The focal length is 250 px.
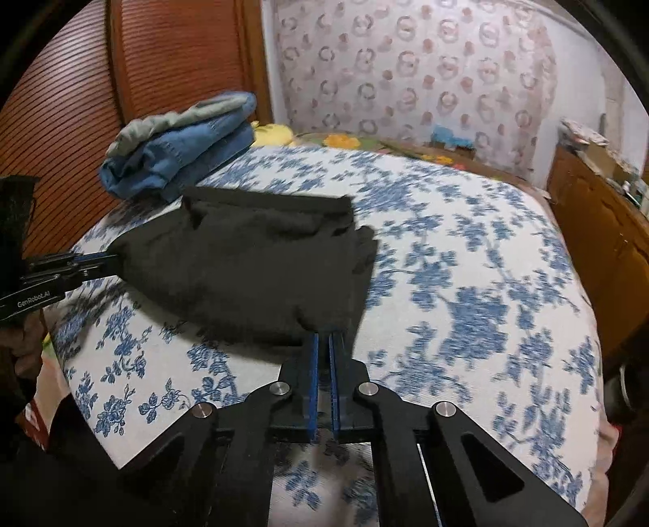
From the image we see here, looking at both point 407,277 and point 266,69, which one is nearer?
point 407,277

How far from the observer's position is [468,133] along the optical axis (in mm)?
1469

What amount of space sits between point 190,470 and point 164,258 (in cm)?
16.5

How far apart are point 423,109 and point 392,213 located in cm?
188.7

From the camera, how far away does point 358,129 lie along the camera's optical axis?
1852 millimetres

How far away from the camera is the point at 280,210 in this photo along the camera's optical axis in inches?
7.67

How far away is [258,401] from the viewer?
71 millimetres

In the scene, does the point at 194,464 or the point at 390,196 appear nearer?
the point at 194,464

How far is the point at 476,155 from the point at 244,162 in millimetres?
1915

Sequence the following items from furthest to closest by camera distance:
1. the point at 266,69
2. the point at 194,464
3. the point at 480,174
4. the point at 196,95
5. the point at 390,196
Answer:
the point at 266,69, the point at 480,174, the point at 196,95, the point at 390,196, the point at 194,464

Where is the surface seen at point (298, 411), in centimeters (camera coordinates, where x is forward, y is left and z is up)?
(7.1, 0.7, -4.1)

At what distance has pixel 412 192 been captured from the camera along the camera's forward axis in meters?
0.29

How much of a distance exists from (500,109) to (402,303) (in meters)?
2.05

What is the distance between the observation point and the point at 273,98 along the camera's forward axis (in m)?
1.84

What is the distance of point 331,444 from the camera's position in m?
0.11

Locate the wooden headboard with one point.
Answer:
(73, 101)

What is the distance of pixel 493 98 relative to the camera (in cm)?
116.7

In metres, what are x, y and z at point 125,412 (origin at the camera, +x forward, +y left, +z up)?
(0.121, 0.142, -0.097)
